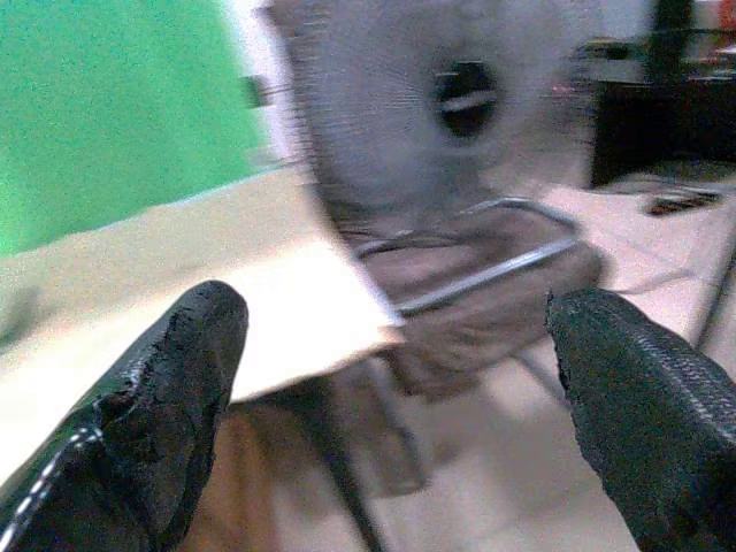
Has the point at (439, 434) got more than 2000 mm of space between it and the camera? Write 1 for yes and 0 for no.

0

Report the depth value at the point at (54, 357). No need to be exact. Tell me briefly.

Roughly 304 mm.

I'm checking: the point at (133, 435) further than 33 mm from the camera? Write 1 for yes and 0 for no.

1

